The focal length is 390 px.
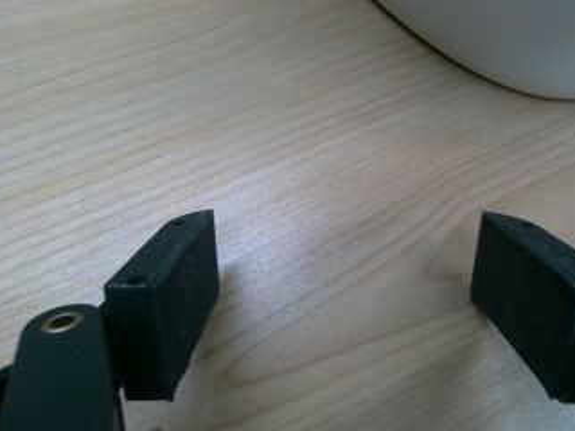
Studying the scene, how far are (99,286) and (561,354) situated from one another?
4.17 inches

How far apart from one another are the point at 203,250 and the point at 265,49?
0.328ft

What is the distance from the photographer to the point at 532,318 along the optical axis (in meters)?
0.07

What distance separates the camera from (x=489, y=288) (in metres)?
0.08

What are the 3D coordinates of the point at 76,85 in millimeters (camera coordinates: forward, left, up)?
(146, 77, 48)

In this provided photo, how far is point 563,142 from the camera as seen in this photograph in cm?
12.8

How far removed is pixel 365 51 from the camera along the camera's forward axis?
15.2cm

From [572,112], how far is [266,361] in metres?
0.14

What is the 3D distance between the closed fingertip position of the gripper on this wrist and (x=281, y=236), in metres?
0.02

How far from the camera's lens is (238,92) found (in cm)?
14.2

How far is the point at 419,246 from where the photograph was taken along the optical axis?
11.0 cm

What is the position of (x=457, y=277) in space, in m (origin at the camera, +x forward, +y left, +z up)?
(0.105, -0.047, -0.017)

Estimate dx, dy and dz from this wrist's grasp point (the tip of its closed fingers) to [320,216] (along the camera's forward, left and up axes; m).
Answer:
(0.003, 0.006, 0.007)

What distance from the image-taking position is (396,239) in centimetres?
11.1

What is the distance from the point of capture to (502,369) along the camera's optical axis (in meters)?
0.09

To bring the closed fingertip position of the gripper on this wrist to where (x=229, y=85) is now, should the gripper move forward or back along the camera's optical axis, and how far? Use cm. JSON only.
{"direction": "forward", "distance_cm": 3.1}

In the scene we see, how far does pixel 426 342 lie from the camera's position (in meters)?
0.10

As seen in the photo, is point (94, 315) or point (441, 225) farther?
point (441, 225)

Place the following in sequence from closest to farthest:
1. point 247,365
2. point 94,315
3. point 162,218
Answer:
point 94,315 → point 247,365 → point 162,218

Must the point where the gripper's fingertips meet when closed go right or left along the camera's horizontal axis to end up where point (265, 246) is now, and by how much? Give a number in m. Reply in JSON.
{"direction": "left", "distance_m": 0.022}

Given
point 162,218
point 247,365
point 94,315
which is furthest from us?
point 162,218

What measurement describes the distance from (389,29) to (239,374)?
14.2 centimetres

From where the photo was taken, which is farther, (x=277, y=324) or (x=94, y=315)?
(x=277, y=324)

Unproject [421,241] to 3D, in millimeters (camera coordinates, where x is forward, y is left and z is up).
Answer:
(111, -39, -8)

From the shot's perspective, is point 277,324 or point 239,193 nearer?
point 277,324

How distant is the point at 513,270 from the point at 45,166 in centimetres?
13.5

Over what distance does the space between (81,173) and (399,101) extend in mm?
110
